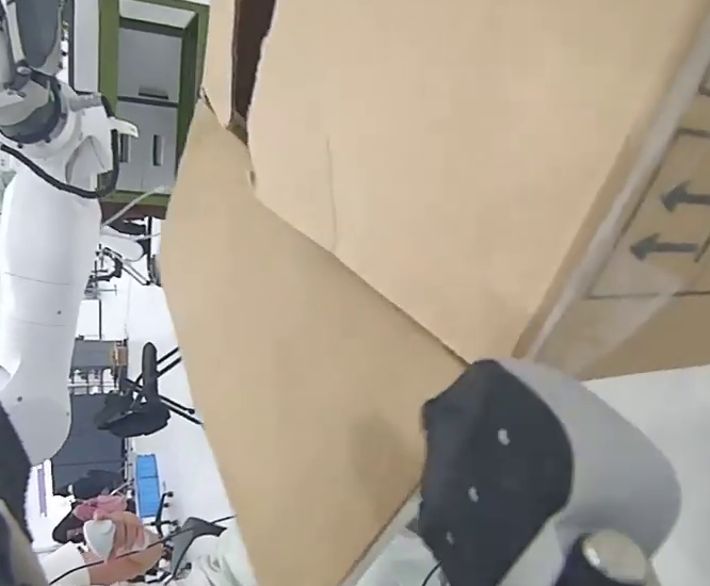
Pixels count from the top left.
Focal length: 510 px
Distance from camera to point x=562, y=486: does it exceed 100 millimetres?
No.
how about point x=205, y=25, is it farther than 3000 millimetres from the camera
No.
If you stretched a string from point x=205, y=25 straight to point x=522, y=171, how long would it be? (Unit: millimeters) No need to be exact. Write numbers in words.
One thousand eight hundred ninety-seven millimetres.
